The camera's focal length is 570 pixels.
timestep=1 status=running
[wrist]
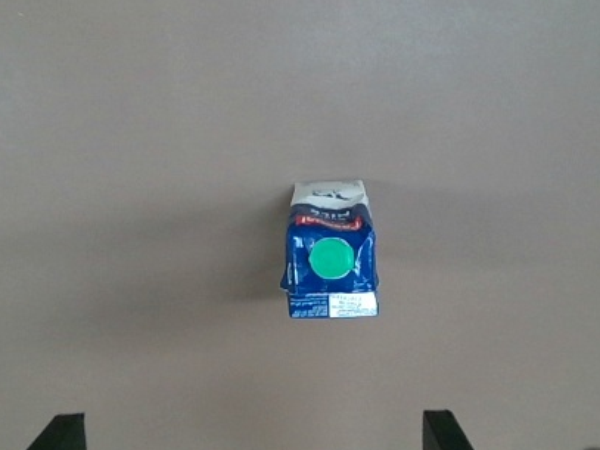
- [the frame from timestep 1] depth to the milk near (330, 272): 44.4cm
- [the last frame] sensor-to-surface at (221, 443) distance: 70.9cm
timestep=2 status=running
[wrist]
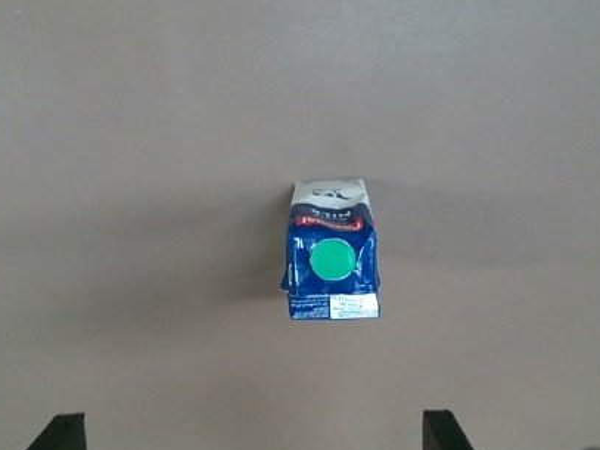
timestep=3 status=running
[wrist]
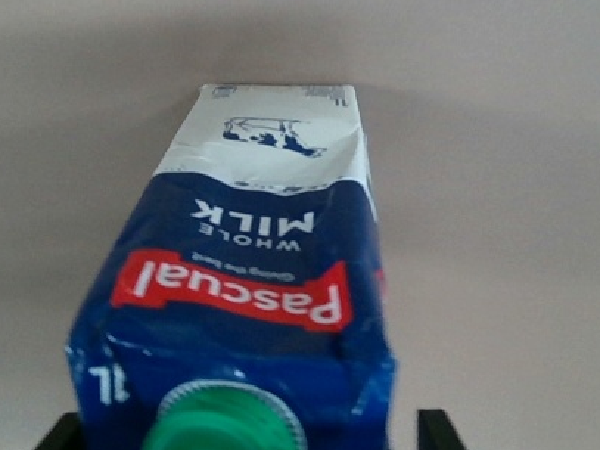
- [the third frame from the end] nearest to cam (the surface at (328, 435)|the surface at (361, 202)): The surface at (361, 202)
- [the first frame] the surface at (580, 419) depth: 69.2cm
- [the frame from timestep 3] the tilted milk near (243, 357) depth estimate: 11.8cm
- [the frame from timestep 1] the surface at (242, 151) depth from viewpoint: 63.1cm
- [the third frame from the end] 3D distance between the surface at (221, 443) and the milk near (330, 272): 37.3cm
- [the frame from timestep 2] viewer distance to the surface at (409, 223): 64.0cm
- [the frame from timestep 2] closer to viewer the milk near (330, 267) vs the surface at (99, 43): The milk near (330, 267)
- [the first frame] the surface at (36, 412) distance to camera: 70.5cm
